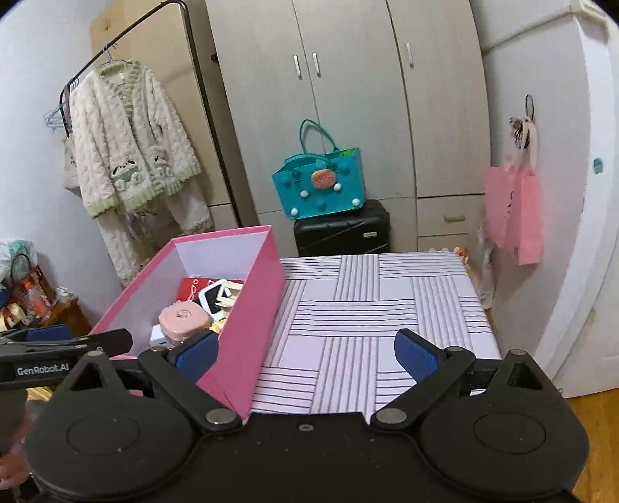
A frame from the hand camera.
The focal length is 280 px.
the cardigan at (128, 154) to the box at (254, 301) depth separation - 55.9 cm
depth of the pink bag at (513, 208) - 70.6 cm
distance between the teal bag at (318, 185) and the black suitcase at (342, 228) - 17.7 cm
the spot at pixel (347, 259) vs the spot at pixel (281, 62) farther - the spot at pixel (281, 62)
depth to the spot at pixel (59, 271) - 116.9 cm
